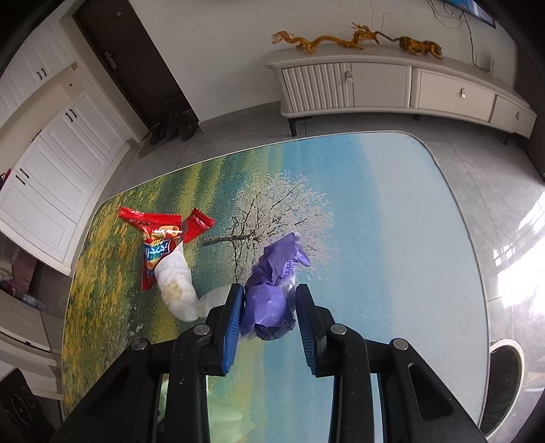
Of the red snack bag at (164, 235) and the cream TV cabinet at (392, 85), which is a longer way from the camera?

The cream TV cabinet, it's more distant.

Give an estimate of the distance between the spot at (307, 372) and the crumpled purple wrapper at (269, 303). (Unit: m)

It's about 0.071m.

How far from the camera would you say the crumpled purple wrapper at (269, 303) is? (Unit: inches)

Roughly 3.9in.

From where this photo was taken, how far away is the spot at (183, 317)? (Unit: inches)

The camera is 5.8in from the spot at (183, 317).

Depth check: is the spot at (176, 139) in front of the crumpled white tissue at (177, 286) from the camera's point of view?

nope

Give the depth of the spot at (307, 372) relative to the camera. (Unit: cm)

Roughly 12.2cm.

